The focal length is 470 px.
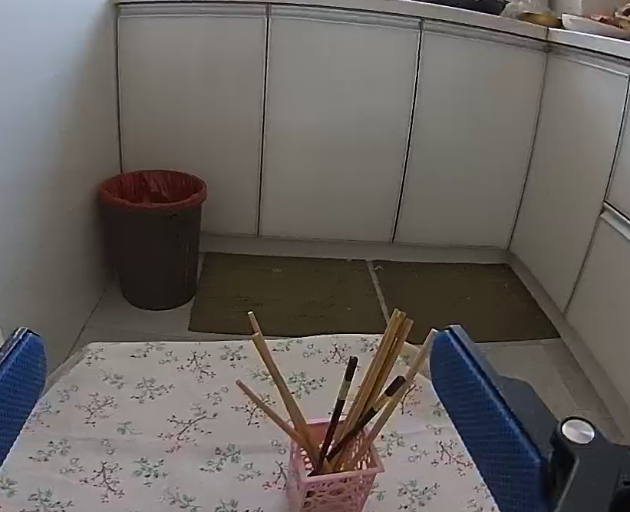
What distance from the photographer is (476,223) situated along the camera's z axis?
142.4cm

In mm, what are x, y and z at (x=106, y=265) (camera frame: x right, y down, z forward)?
(-556, 33, 1187)

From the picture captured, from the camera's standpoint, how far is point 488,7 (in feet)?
3.906

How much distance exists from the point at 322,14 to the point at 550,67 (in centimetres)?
67.8

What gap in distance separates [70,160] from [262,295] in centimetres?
61.4

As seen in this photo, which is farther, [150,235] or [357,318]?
[357,318]

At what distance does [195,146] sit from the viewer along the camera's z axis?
1238 millimetres

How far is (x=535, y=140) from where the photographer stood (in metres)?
1.291

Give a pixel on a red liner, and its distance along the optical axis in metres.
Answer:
[153, 187], 1.205 metres

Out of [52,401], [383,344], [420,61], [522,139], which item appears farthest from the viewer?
[522,139]

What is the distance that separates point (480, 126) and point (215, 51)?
30.14 inches

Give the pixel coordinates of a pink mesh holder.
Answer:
(334, 483)

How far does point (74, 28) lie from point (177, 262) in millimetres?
604

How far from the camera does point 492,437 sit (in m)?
0.089

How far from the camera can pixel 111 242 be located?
3.667 ft

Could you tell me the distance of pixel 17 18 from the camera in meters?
0.583

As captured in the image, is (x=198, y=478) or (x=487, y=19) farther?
(x=487, y=19)

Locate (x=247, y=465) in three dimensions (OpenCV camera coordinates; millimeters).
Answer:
(-70, 244, 508)

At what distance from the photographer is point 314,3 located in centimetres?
106.9
